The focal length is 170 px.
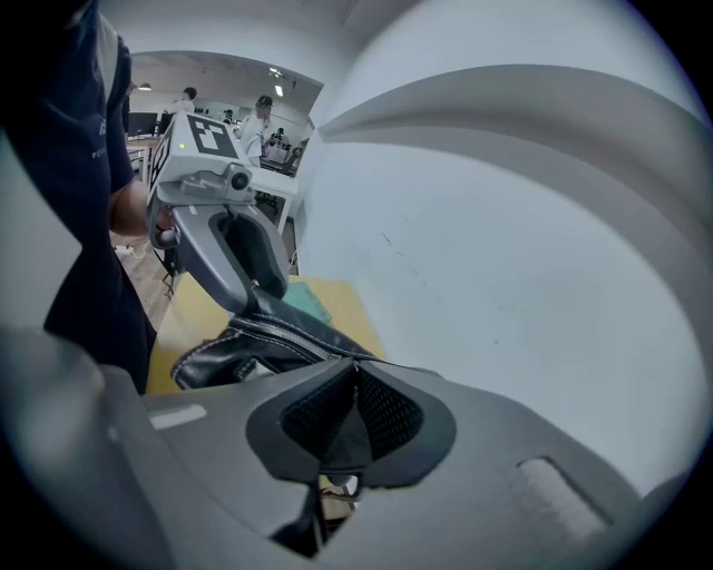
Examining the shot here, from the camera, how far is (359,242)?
74.1 centimetres

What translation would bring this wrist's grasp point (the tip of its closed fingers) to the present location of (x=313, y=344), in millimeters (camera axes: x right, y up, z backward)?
(-21, 10, -1)

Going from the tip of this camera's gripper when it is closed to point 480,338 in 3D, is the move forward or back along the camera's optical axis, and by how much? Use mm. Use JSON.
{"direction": "forward", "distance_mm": 168}

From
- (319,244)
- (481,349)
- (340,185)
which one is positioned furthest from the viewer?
(319,244)

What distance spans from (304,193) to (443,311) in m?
2.313

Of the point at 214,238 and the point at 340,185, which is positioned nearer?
the point at 214,238

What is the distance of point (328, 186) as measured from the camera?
1.274 meters

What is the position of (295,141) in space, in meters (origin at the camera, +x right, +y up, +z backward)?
(-1.710, 3.980, -3.830)

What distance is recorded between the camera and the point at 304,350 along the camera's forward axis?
105 millimetres

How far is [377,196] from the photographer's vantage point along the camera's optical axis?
66.8 centimetres

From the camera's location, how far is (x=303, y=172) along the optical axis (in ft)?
6.667

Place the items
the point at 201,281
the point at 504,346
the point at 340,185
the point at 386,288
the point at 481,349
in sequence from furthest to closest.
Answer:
the point at 340,185, the point at 386,288, the point at 481,349, the point at 504,346, the point at 201,281

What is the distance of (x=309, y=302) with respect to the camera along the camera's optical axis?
486mm

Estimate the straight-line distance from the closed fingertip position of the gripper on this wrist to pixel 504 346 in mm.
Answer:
308

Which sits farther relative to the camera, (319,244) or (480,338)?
(319,244)

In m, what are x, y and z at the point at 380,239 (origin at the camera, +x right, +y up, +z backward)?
(0.092, 0.154, -0.610)

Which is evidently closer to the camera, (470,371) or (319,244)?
(470,371)

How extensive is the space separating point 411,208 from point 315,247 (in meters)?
0.929

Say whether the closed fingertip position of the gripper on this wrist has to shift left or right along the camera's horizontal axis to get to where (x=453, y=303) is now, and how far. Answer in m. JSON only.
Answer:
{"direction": "right", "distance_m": 0.224}

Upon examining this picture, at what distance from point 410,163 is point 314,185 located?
1483 millimetres

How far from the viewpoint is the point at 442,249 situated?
1.250 ft

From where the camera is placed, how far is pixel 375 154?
2.347 ft

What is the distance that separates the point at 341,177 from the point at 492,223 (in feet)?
3.483

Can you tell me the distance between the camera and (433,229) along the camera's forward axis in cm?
40.9

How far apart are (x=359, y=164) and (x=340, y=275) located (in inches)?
25.94

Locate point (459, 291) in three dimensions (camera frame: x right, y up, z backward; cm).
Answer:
(22.5, -2.2, -33.1)

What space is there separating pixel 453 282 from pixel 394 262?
0.711 ft
